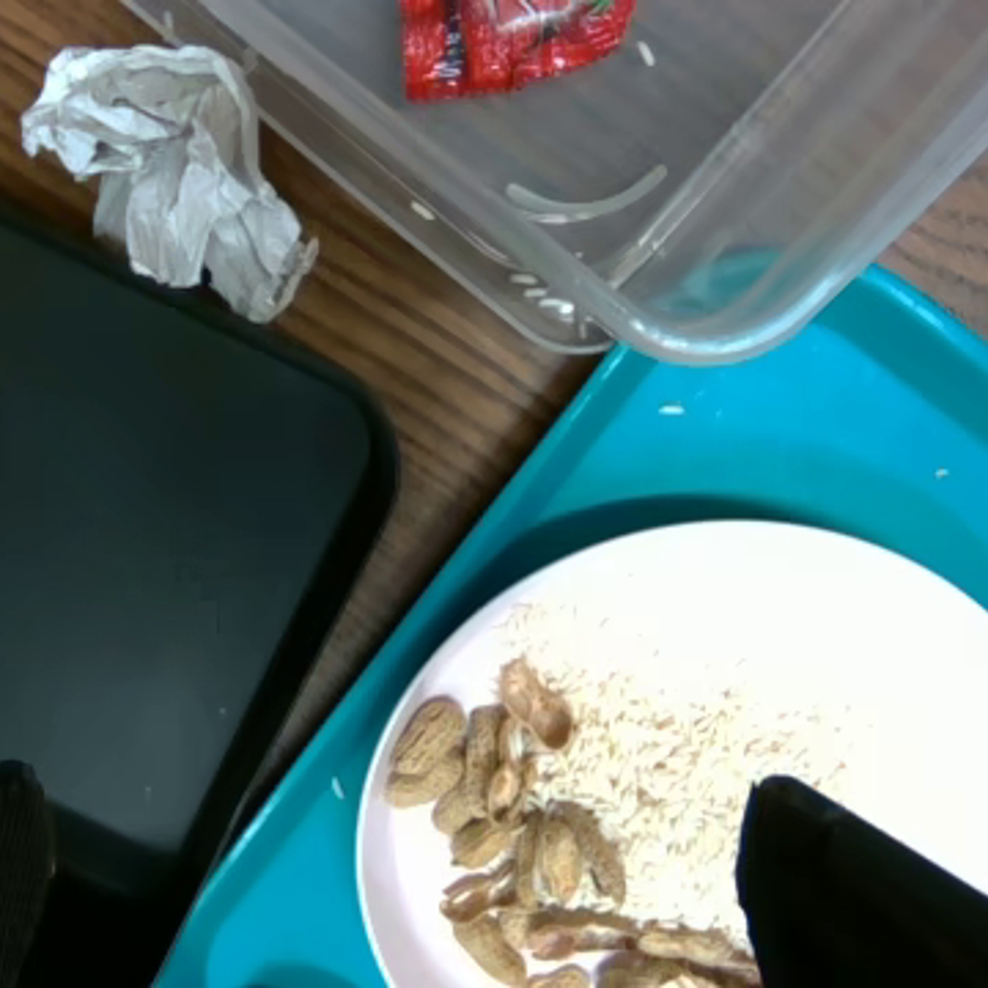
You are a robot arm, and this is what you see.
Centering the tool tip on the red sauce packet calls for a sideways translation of 20 mm right.
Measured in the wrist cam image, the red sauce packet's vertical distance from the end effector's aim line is 75 mm up.
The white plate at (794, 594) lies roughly 168 mm from the fingertips.
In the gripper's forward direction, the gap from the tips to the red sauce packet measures 149 mm.
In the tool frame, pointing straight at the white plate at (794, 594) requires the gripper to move down.
